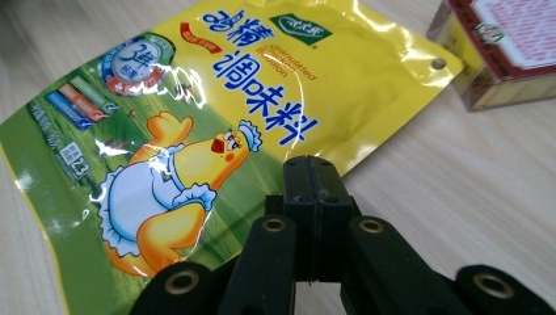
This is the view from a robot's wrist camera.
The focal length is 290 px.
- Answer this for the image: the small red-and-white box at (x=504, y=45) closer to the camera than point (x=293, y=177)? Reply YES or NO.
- NO
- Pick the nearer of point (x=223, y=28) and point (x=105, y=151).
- Point (x=105, y=151)
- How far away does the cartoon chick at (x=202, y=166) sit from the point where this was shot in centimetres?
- Approx. 12.8 centimetres
